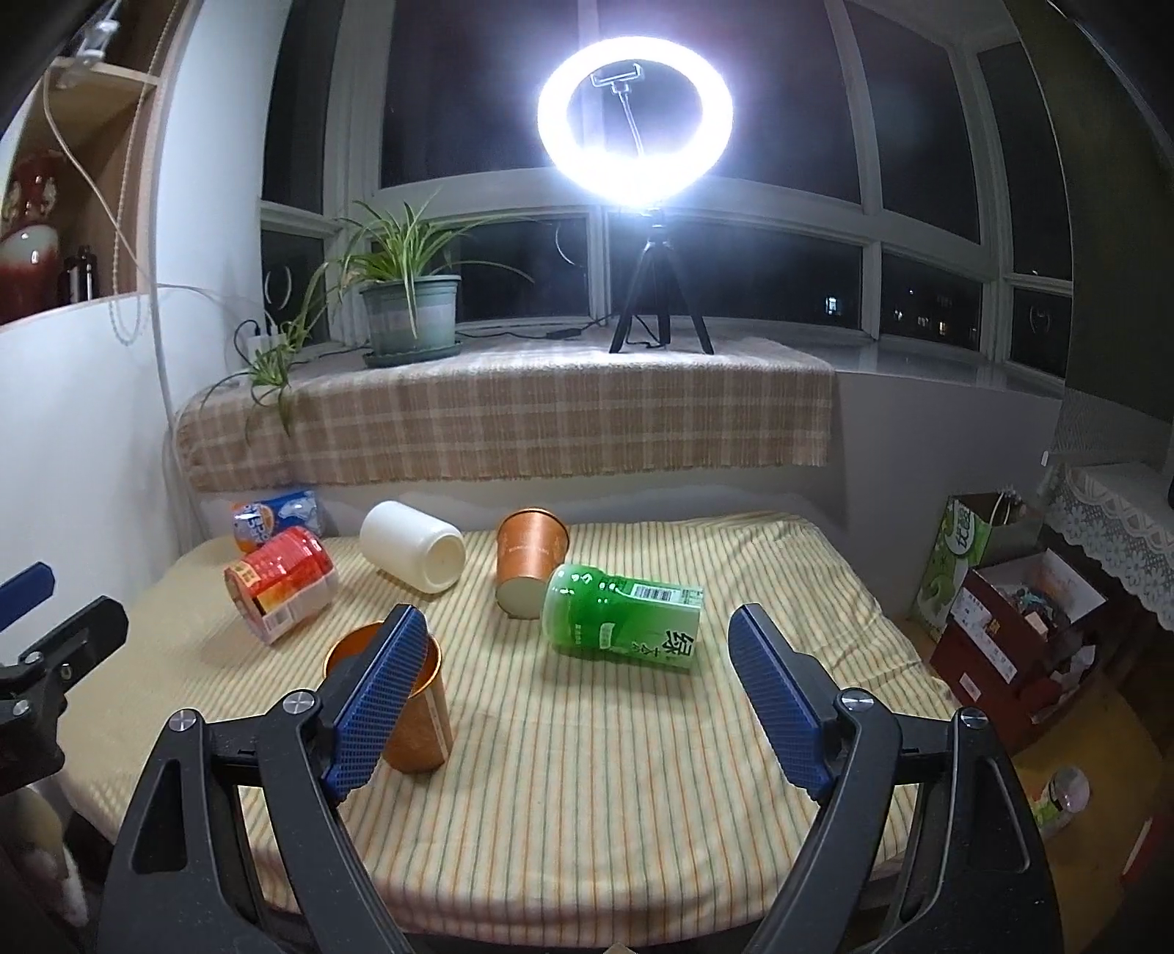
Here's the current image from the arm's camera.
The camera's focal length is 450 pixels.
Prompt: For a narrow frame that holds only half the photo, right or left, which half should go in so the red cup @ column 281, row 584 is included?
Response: Left

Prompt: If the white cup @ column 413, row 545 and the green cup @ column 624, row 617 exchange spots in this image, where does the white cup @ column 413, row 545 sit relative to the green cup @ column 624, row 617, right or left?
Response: Right

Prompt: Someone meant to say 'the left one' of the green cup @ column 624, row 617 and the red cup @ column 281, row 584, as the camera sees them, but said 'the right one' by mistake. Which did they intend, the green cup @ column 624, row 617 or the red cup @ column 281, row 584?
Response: The red cup

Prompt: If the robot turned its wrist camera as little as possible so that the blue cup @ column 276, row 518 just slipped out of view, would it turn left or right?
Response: Right

